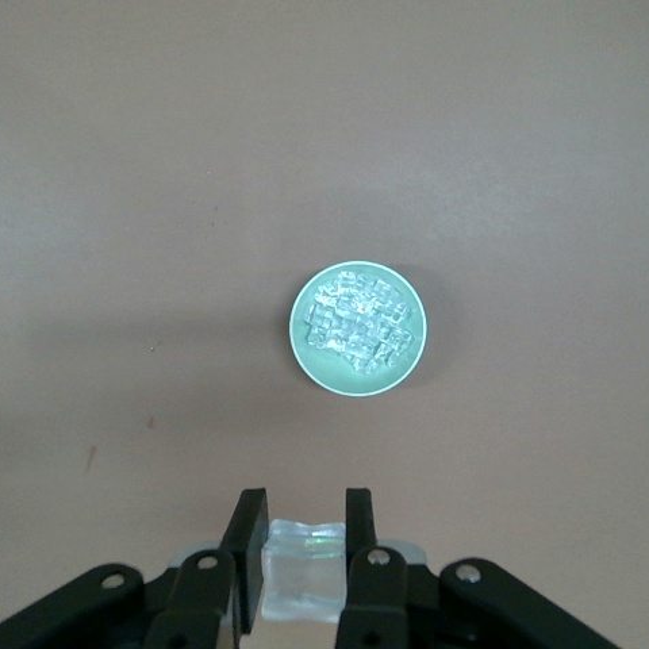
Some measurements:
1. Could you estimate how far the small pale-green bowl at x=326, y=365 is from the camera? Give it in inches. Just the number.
21.5
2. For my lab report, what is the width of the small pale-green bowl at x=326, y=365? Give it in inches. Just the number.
5.4
